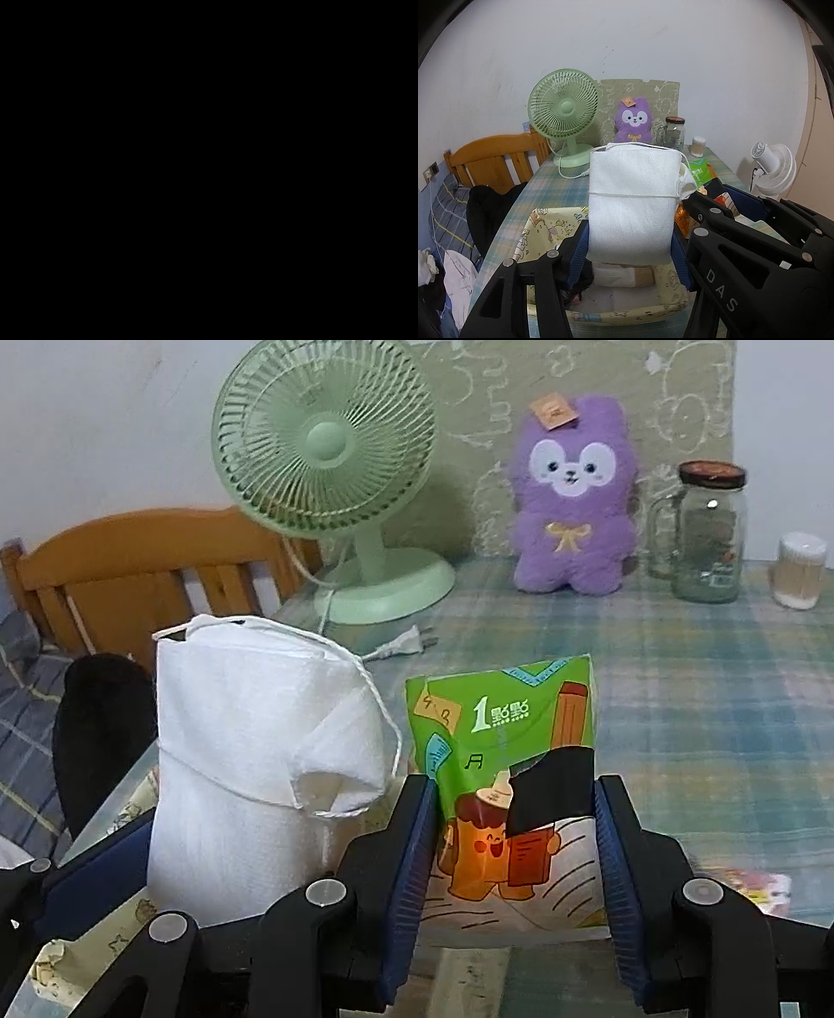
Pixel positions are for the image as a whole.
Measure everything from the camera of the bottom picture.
- closer to viewer the green tissue pack at (510, 798) vs the purple plush toy at (574, 504): the green tissue pack
- 3D distance between the green tissue pack at (510, 798) and the purple plush toy at (574, 504): 0.461 m
- the pouch at (259, 755) compared to the surface at (524, 345), nearer: the pouch at (259, 755)
